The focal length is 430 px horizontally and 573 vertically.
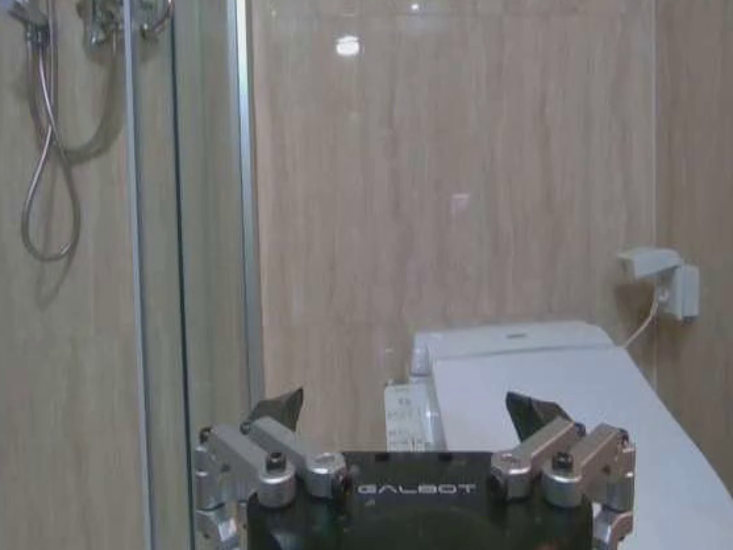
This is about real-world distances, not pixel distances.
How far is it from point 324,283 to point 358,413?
0.261m

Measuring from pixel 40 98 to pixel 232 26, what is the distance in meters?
0.479

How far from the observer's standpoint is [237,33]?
106.0 centimetres

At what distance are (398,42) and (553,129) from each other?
44.7 cm

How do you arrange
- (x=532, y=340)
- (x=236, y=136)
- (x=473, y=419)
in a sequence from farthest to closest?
(x=236, y=136) > (x=532, y=340) > (x=473, y=419)

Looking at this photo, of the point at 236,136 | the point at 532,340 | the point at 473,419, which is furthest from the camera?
the point at 236,136

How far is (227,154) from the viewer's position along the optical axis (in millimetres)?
1017

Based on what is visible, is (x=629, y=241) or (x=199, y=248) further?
(x=629, y=241)

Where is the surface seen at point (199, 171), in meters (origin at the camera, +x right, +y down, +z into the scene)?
(-0.320, -0.148, 0.829)

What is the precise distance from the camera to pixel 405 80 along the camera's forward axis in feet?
3.632

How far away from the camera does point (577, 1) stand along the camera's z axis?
1113 mm

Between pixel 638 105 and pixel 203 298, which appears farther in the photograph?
pixel 638 105

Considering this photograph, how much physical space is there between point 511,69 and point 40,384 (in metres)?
1.341

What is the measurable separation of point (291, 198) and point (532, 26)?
72.4 centimetres

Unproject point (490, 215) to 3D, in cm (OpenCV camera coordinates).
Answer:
(32.3, -11.8, 111.2)

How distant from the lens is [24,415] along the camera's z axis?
3.592 feet

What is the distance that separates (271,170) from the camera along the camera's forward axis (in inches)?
43.31

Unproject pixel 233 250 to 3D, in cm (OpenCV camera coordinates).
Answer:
(-31.4, -4.3, 101.9)

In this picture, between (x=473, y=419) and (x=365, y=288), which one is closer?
(x=473, y=419)

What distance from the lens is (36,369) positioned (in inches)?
43.23

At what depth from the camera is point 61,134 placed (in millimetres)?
1085

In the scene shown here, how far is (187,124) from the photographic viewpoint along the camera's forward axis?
77.2cm

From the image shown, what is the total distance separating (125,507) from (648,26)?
1656 millimetres
